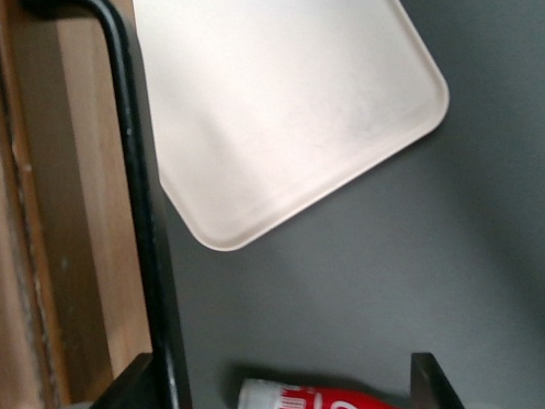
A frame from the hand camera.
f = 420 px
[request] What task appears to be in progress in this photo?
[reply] The gripper appears to be positioned near a red object, possibly in order to pick it up.
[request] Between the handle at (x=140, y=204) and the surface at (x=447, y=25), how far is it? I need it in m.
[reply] 0.357 m
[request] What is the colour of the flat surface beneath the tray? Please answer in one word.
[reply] Grey
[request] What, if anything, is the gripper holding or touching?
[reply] The gripper does not appear to be holding anything, although a red and white object lies between its fingers.
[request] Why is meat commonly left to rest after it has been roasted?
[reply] Resting allows the juices to redistribute, so that the meat stays moist when it is carved.
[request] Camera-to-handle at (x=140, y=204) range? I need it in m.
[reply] 0.131 m
